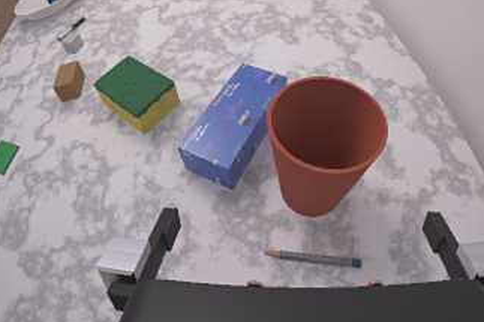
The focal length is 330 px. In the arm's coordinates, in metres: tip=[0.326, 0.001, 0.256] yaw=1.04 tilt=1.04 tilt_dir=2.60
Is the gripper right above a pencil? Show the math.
Pencil: at (315, 258)
Where the gripper would land, going straight down: (286, 284)
Offset right in the image ≈ 0.025 m
Offset up in the image ≈ 0.024 m
Image right, in the arm's axes = (cos(yaw), sin(yaw)) = (cos(1.04), sin(1.04)) = (0.506, 0.862)
Image up, in the arm's axes = (-sin(yaw), cos(yaw)) = (-0.862, 0.506)
Move = offset right × image right + offset up × image up = 0.025 × (0.506, 0.862) + 0.024 × (-0.862, 0.506) = (-0.008, 0.034) m
Target = tip + move = (0.326, 0.001) + (-0.008, 0.034) = (0.318, 0.035) m
Distance to move = √((-0.008)² + 0.034²) = 0.035 m
Lined up (within 0.02 m)? 0.035 ≥ 0.02, so no
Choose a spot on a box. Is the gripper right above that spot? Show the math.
Box: at (231, 126)
Where the gripper would land, going straight down: (286, 284)
Offset right in the image ≈ -0.058 m
Offset up in the image ≈ 0.140 m
Image right, in the arm's axes = (cos(yaw), sin(yaw)) = (cos(1.04), sin(1.04)) = (0.506, 0.862)
Image up, in the arm's axes = (-sin(yaw), cos(yaw)) = (-0.862, 0.506)
Move = offset right × image right + offset up × image up = -0.058 × (0.506, 0.862) + 0.140 × (-0.862, 0.506) = (-0.150, 0.021) m
Target = tip + move = (0.326, 0.001) + (-0.150, 0.021) = (0.176, 0.022) m
Distance to move = √((-0.150)² + 0.021²) = 0.151 m
Lined up (within 0.02 m)? 0.151 ≥ 0.02, so no
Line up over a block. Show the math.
Block: at (69, 81)
Where the gripper would land, going straight down: (286, 284)
Offset right in the image ≈ -0.291 m
Offset up in the image ≈ 0.220 m
Image right, in the arm's axes = (cos(yaw), sin(yaw)) = (cos(1.04), sin(1.04)) = (0.506, 0.862)
Image up, in the arm's axes = (-sin(yaw), cos(yaw)) = (-0.862, 0.506)
Move = offset right × image right + offset up × image up = -0.291 × (0.506, 0.862) + 0.220 × (-0.862, 0.506) = (-0.337, -0.140) m
Target = tip + move = (0.326, 0.001) + (-0.337, -0.140) = (-0.011, -0.139) m
Distance to move = √((-0.337)² + (-0.140)²) = 0.365 m
Already lined up (within 0.02 m)? 0.365 ≥ 0.02, so no
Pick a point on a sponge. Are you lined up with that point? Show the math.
Sponge: at (138, 93)
Where the gripper would land, going straight down: (286, 284)
Offset right in the image ≈ -0.172 m
Offset up in the image ≈ 0.188 m
Image right, in the arm's axes = (cos(yaw), sin(yaw)) = (cos(1.04), sin(1.04)) = (0.506, 0.862)
Image up, in the arm's axes = (-sin(yaw), cos(yaw)) = (-0.862, 0.506)
Move = offset right × image right + offset up × image up = -0.172 × (0.506, 0.862) + 0.188 × (-0.862, 0.506) = (-0.249, -0.053) m
Target = tip + move = (0.326, 0.001) + (-0.249, -0.053) = (0.077, -0.052) m
Distance to move = √((-0.249)² + (-0.053)²) = 0.255 m
Lined up (within 0.02 m)? 0.255 ≥ 0.02, so no
